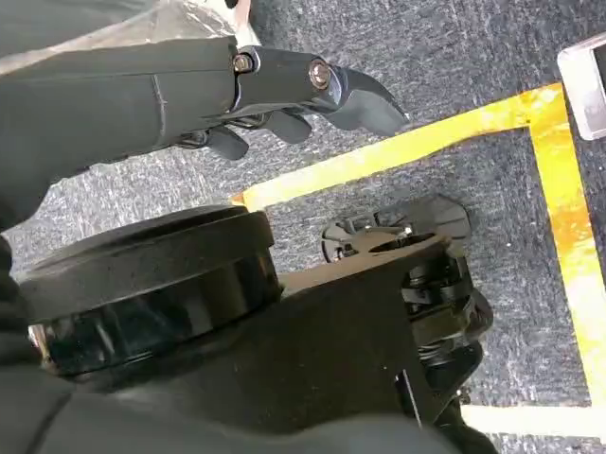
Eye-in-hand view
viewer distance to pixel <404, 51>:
0.579 m
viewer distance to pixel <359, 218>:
0.650 m
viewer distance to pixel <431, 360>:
0.228 m
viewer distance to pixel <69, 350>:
0.131 m
